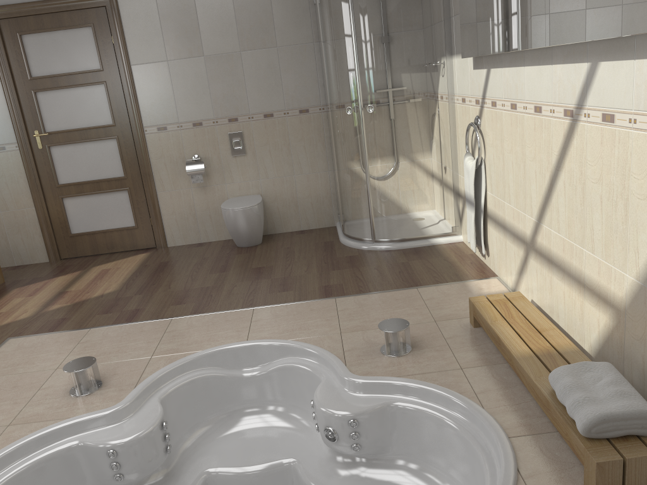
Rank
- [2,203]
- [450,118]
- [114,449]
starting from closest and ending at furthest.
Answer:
[114,449] → [450,118] → [2,203]

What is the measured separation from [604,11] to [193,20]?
3543mm

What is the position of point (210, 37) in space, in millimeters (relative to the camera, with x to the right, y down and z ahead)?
(-918, -1670, 4563)

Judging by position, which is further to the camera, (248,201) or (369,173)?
(248,201)

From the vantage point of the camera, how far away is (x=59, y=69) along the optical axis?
15.2 feet

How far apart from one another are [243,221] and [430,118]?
1660 millimetres

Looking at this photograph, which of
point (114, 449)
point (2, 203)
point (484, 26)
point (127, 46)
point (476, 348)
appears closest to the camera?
point (114, 449)

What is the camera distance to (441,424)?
2233 mm

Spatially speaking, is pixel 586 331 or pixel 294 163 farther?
pixel 294 163

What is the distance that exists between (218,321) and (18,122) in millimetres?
2799

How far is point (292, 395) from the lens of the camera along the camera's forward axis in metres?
2.87

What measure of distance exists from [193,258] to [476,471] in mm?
3089

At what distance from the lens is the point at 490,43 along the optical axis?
2.82 m

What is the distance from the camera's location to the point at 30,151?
475 centimetres

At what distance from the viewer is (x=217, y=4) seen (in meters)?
4.50

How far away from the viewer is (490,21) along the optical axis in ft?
9.11

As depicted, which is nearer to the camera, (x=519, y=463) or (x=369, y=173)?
(x=519, y=463)

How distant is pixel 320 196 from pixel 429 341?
246 centimetres

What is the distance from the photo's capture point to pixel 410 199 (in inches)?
162

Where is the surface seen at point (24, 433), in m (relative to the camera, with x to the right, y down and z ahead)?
(-1.26, 0.81, 2.37)

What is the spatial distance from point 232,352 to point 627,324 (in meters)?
1.82

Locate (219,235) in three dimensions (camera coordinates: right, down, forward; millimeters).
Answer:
(-932, -65, 5027)

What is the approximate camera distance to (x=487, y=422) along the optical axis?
2.04 meters
